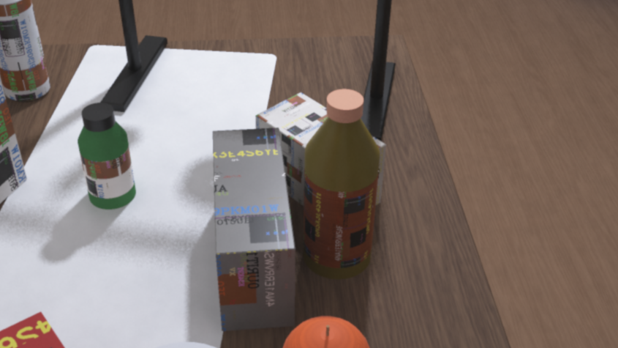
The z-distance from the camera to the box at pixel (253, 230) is 658 mm.
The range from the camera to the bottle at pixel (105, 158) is 775 mm.
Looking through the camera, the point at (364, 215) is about 707 mm away.
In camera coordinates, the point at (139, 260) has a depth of 761 mm.
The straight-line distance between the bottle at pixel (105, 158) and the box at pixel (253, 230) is 199 mm.
